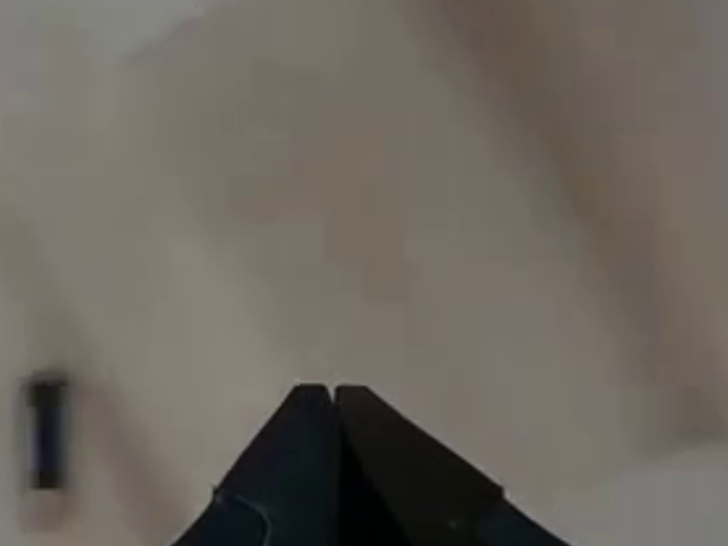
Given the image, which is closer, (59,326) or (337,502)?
(337,502)

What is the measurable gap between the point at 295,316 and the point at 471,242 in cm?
4.7

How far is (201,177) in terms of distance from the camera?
8.37 inches

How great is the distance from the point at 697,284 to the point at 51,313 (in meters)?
0.16

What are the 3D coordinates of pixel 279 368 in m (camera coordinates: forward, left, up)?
(0.222, 0.022, -0.025)

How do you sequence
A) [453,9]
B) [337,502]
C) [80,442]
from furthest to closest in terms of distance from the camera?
[80,442] → [453,9] → [337,502]

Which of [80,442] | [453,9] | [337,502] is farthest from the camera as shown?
[80,442]

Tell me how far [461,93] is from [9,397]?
144mm

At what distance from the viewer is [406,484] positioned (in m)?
0.08

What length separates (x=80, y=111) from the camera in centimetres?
21.0

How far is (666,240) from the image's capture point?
0.703 ft

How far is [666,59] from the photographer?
206 mm

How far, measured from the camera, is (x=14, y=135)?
8.31 inches

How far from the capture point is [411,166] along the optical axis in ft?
0.69

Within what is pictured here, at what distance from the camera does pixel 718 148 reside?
21.0 cm

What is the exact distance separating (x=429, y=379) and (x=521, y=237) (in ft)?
0.14

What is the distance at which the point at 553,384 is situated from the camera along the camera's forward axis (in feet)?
0.73

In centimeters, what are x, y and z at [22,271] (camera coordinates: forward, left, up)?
(21.8, 9.1, 0.0)

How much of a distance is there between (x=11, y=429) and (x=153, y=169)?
0.276ft

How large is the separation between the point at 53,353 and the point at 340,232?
8.4cm

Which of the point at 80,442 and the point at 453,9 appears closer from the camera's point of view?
the point at 453,9

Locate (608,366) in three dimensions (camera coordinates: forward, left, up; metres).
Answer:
(0.220, -0.059, -0.023)

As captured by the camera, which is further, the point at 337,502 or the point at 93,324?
the point at 93,324
